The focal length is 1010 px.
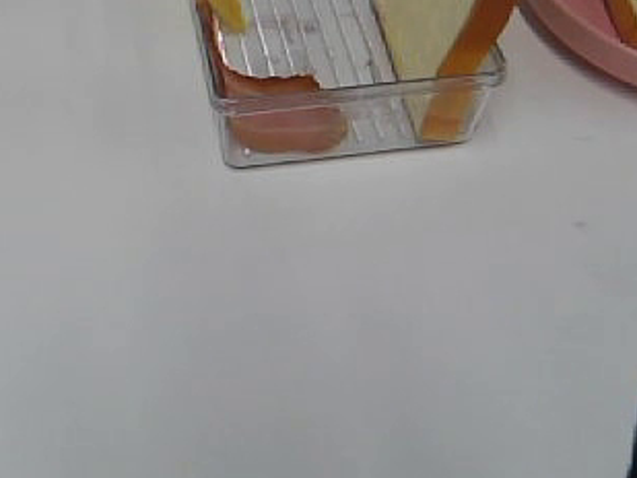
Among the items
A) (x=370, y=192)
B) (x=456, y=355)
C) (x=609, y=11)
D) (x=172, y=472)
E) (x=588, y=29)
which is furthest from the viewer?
(x=609, y=11)

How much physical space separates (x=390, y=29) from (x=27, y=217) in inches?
8.20

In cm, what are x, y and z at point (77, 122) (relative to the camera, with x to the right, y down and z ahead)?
(-11.8, -5.7, 48.7)

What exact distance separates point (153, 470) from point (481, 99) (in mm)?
221

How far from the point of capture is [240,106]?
448 millimetres

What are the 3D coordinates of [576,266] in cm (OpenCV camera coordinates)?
(11.1, 1.2, 45.9)

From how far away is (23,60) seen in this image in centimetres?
51.1

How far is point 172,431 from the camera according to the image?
0.39m

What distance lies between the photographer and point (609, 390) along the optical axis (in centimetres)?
42.3

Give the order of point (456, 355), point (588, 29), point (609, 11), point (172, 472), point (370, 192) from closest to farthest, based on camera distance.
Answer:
1. point (172, 472)
2. point (456, 355)
3. point (370, 192)
4. point (588, 29)
5. point (609, 11)

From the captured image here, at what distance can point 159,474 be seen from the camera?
15.05 inches

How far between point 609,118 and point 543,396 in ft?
0.55

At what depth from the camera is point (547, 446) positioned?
0.41 m

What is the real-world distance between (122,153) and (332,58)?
125mm

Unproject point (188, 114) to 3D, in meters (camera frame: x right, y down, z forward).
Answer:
(-0.064, -0.062, 0.497)

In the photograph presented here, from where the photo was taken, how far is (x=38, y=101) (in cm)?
49.3

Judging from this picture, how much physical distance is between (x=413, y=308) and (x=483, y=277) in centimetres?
3.6

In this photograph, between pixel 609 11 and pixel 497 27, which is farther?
pixel 609 11

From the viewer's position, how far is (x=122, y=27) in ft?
1.74

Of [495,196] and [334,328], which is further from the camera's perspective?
[495,196]

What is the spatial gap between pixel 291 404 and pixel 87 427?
80 mm

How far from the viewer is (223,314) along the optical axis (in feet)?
1.40
